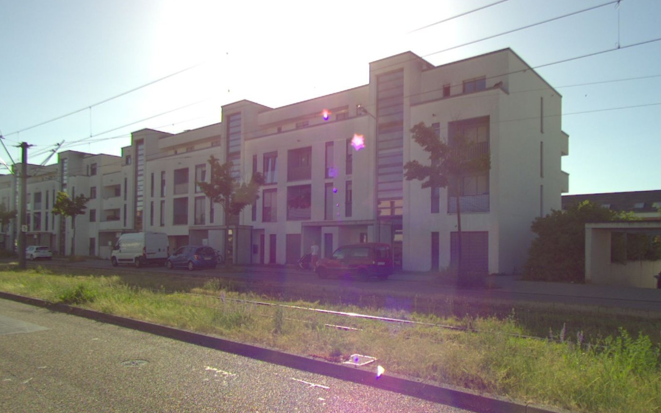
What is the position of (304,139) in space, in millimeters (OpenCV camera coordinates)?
(-1877, -4705, 35143)

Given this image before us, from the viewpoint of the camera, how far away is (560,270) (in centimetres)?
2146

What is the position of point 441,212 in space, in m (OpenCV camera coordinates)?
(6.40, 0.31, 27.50)

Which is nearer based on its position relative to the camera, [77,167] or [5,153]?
[5,153]

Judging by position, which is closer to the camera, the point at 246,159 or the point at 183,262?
the point at 183,262

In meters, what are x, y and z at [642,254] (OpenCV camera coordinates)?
(17.62, 2.63, 26.71)

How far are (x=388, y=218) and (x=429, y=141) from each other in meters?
11.6

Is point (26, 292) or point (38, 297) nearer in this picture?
point (38, 297)

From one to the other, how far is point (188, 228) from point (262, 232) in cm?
859

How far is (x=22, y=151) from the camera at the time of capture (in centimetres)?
2811

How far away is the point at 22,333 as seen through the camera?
25.6 ft

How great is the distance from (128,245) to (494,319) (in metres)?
31.1

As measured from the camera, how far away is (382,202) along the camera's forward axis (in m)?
31.3

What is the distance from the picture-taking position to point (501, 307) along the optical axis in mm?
12178

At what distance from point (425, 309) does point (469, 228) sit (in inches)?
636

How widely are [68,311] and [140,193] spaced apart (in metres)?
42.9

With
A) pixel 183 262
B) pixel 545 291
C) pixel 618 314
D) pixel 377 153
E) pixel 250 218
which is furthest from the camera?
pixel 250 218

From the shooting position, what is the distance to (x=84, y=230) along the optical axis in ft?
198

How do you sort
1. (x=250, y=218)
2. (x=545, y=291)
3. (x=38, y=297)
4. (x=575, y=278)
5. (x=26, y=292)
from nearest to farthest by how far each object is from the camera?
(x=38, y=297) → (x=26, y=292) → (x=545, y=291) → (x=575, y=278) → (x=250, y=218)

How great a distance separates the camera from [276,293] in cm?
1547

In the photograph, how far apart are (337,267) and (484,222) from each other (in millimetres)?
8916

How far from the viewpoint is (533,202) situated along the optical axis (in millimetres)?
29698

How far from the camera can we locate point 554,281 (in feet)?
70.7
